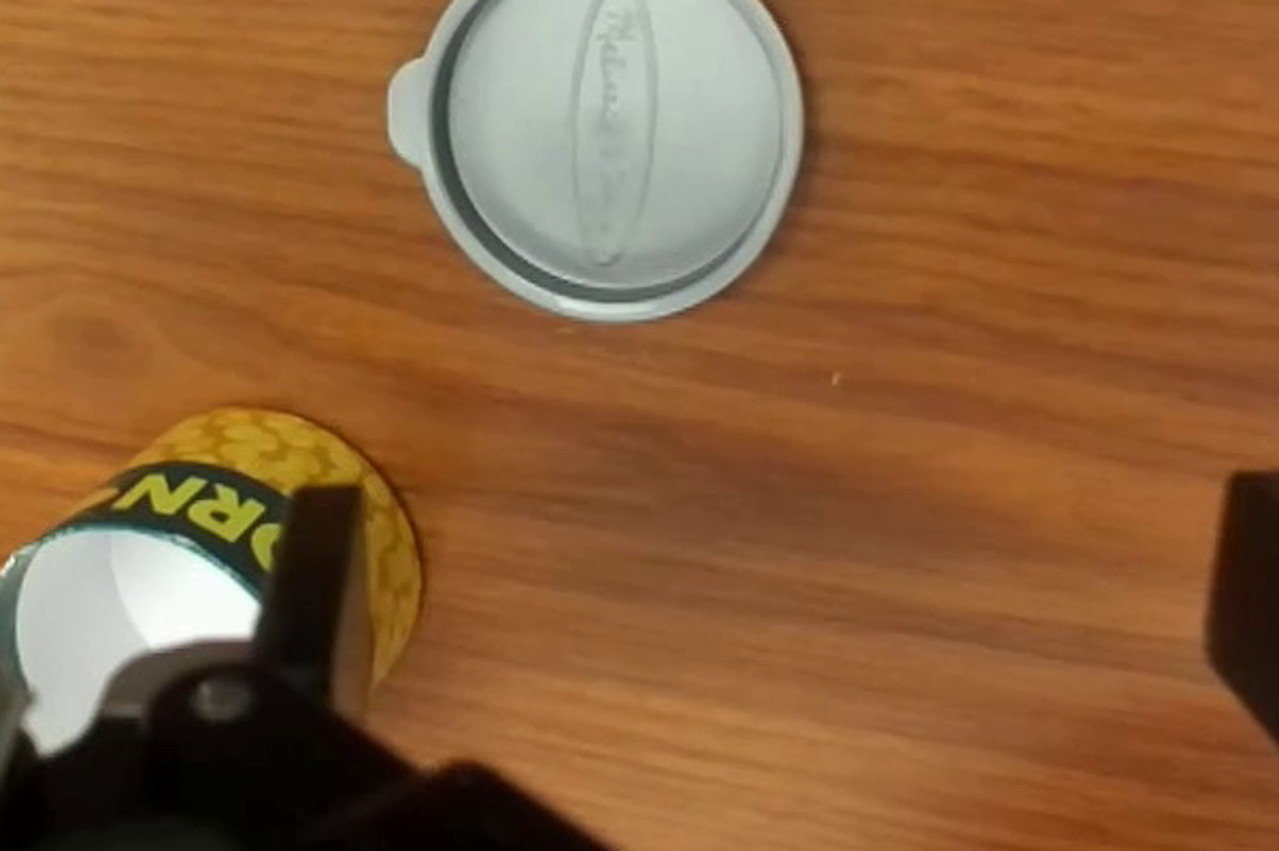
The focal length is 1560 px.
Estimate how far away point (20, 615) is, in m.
0.260
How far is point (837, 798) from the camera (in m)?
0.292
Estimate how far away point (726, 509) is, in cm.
28.0
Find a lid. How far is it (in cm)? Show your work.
Pixel: (596, 98)
Edges: (453, 1), (765, 242)
Apparent size = sqrt((765 - 453)^2 + (242 - 1)^2) = 394 px
Actual size ≈ 6.5 cm
Distance from the camera = focal length * actual size / apparent size = 1560 * 6.5 / 394 = 25.7 cm
